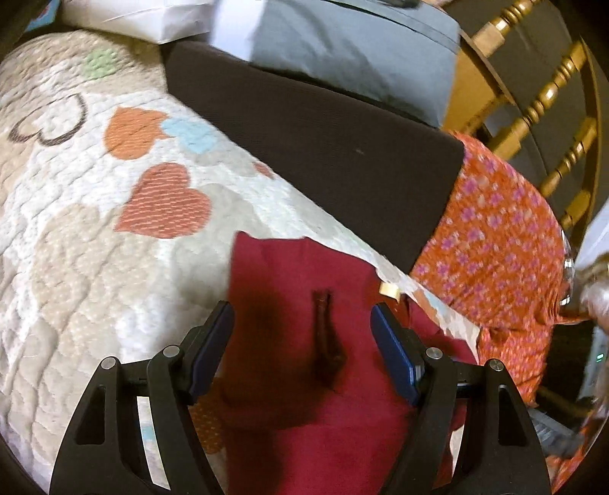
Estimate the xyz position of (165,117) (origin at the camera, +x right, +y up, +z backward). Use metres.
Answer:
(-0.174, 0.173, -0.231)

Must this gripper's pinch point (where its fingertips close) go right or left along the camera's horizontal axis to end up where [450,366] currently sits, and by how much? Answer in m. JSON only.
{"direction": "right", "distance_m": 0.053}

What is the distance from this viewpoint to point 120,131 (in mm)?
174

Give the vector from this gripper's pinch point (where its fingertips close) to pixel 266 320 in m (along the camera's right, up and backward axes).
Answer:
(-0.026, -0.018, -0.045)

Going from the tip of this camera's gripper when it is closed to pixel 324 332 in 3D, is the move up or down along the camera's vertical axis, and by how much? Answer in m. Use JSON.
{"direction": "down", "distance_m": 0.037}

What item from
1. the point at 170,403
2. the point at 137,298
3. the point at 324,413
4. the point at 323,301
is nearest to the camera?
the point at 170,403

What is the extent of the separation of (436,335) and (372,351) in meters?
0.185

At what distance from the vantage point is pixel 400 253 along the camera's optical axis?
426mm

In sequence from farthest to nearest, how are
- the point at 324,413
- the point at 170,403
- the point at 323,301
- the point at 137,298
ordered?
the point at 323,301 > the point at 324,413 > the point at 137,298 > the point at 170,403

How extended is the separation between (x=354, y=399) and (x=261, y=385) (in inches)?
3.57

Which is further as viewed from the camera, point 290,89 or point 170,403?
point 290,89

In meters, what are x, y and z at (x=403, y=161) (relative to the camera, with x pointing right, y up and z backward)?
(0.158, 0.139, -0.322)

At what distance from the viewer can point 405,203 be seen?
0.363m

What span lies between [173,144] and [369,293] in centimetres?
29.0

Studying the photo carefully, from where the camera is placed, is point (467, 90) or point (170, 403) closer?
point (170, 403)

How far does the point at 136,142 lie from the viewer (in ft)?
0.605

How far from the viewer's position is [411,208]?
0.365 meters

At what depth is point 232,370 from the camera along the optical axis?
14.0cm

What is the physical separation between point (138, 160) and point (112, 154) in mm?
30

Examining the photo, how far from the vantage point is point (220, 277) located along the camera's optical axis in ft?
0.609

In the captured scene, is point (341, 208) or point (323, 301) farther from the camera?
point (341, 208)

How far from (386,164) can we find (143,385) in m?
0.375

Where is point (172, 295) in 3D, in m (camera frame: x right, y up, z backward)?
(-0.095, -0.032, -0.154)

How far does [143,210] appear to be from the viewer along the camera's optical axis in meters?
0.165

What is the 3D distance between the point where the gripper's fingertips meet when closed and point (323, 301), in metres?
0.093

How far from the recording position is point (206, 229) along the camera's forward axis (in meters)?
0.198

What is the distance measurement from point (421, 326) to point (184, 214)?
347mm
